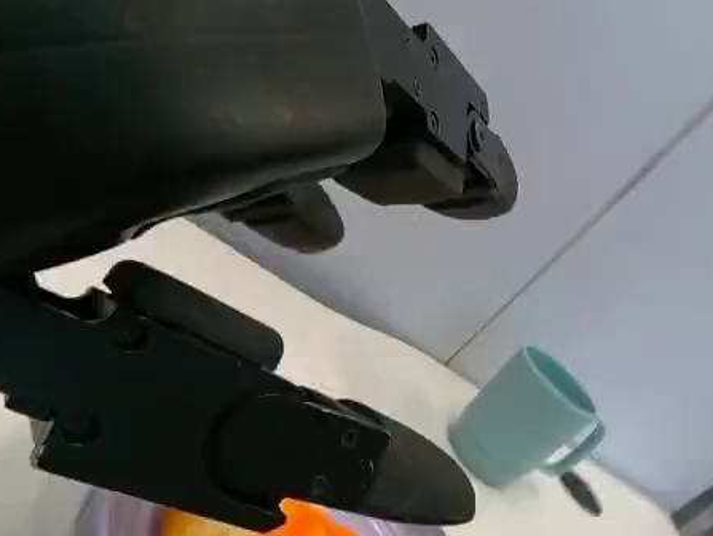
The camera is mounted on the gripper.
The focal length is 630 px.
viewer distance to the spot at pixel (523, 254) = 0.566 meters
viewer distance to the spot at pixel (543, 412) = 0.457 meters
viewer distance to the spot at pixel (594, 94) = 0.495 meters
